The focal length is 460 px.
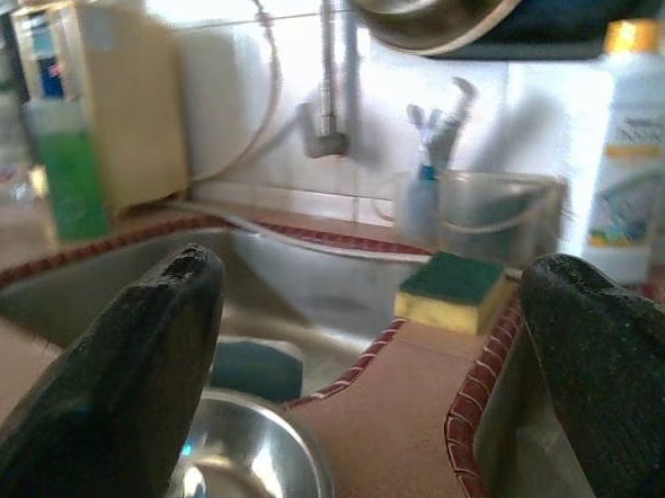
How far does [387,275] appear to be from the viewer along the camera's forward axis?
51.9 centimetres

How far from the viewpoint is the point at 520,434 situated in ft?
1.157

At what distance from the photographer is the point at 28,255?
20.64 inches

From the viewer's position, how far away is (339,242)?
1.839 feet

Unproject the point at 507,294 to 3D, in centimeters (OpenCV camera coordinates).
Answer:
(15.0, 3.9, 38.5)

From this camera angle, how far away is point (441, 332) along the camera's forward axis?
33.9 centimetres

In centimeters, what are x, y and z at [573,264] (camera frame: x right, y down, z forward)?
(4.8, 0.3, 8.9)

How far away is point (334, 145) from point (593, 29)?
0.989 ft

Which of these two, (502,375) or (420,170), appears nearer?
(502,375)

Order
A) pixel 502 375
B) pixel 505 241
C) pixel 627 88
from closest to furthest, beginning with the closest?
pixel 502 375 → pixel 627 88 → pixel 505 241

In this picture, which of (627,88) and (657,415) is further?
(627,88)

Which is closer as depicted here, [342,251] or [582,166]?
[582,166]

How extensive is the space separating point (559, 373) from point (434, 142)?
41.7 cm

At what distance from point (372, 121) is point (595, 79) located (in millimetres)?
266

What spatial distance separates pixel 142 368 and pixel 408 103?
0.540m

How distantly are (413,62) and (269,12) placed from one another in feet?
0.731

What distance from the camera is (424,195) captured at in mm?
506

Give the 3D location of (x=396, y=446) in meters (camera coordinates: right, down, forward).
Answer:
(0.033, 0.102, 0.232)

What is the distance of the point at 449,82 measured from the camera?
0.519m

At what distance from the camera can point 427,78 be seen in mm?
530

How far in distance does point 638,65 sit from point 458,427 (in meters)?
0.323

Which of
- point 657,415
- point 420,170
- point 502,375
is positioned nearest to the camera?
point 657,415

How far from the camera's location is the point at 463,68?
50.7 centimetres
